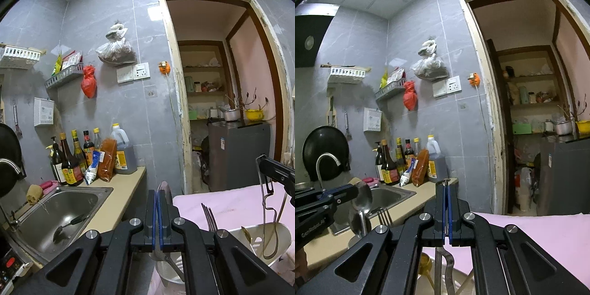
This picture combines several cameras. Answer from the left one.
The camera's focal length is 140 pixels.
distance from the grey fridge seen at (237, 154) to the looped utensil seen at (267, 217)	87.3 centimetres
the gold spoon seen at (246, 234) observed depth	11.9 centimetres
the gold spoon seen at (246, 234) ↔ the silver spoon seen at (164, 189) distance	13.1 centimetres
